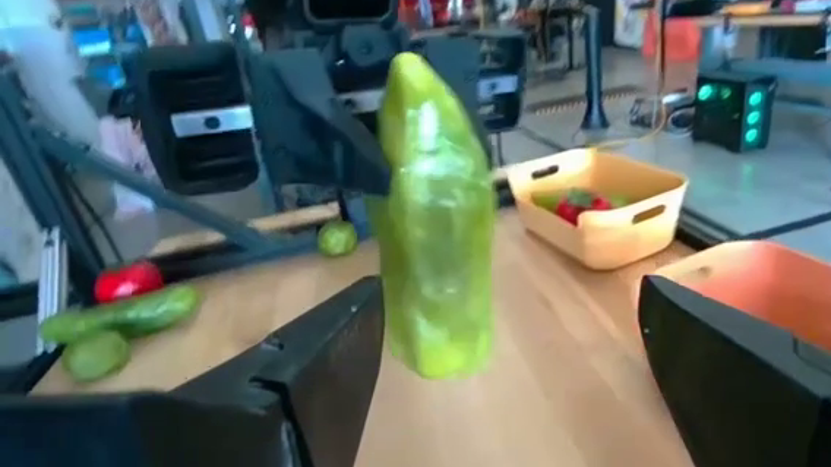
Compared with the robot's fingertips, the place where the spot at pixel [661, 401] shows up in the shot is lower.
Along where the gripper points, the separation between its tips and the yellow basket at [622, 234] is 372 mm.
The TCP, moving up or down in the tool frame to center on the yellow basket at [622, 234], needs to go 137 mm down.
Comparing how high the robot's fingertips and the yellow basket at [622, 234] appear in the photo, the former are lower.
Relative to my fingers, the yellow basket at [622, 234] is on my right.
